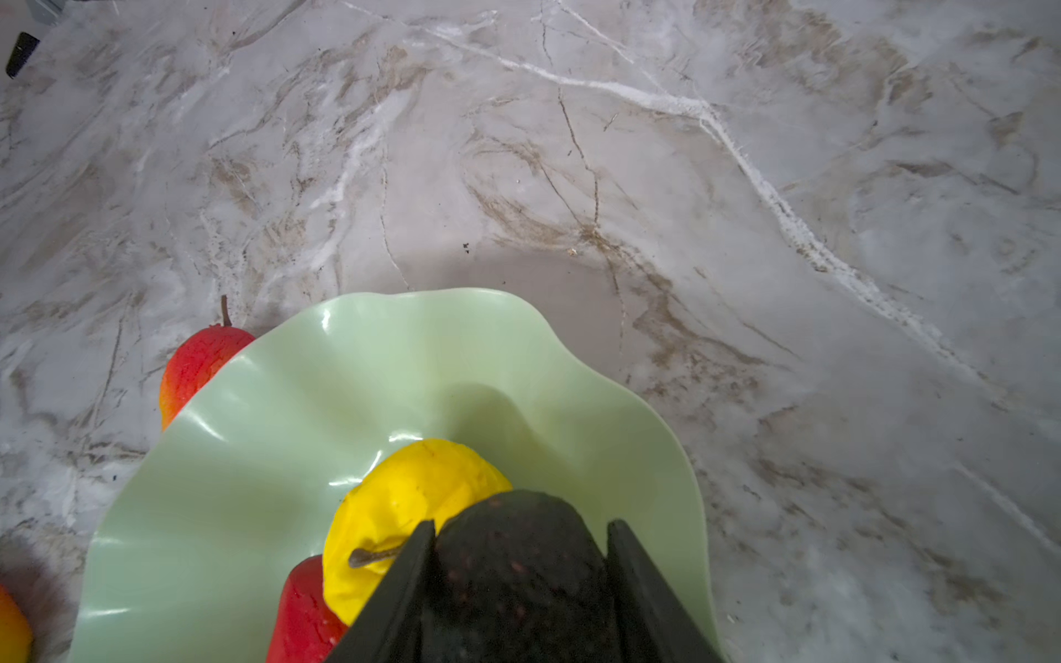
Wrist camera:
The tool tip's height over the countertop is 8.5 cm.
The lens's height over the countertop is 18.8 cm.
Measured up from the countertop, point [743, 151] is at 0.0 cm.
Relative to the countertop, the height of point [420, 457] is 6.2 cm.
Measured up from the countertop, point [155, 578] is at 5.0 cm.
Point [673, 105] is 0.0 cm above the countertop.
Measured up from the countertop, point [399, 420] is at 1.9 cm.
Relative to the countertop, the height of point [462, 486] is 6.2 cm.
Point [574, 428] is 3.9 cm above the countertop.
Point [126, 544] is 6.2 cm above the countertop.
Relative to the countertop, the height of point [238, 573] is 2.8 cm.
